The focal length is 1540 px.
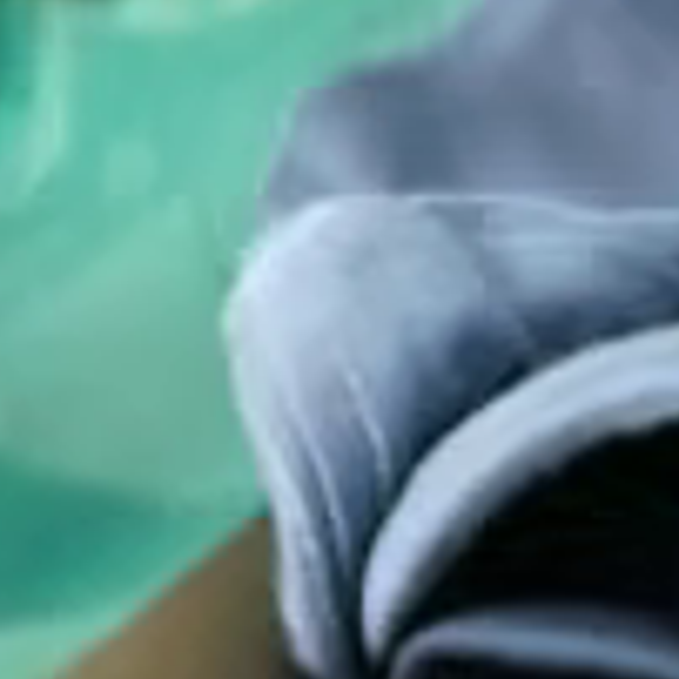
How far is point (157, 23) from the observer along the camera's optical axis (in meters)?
0.454

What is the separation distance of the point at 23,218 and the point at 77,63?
0.051 m

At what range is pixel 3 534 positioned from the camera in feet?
1.489

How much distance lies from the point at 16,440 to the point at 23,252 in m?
0.058

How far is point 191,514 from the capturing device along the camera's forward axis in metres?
0.416

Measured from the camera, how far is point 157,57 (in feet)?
1.481

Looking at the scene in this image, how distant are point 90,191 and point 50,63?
52 mm

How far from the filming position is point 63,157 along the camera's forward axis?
0.464 metres

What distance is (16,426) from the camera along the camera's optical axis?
458mm

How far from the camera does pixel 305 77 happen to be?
16.46 inches

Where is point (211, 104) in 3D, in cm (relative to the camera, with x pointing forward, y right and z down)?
(43.3, -3.6, -6.7)

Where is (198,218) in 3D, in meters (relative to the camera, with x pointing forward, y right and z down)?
(0.432, -0.040, -0.034)

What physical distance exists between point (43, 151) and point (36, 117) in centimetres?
1.3

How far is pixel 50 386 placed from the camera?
45.3 centimetres

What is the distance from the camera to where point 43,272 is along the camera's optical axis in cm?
46.0

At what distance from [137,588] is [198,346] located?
0.068 metres

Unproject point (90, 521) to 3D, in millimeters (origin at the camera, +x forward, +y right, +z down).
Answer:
(436, -70, 51)
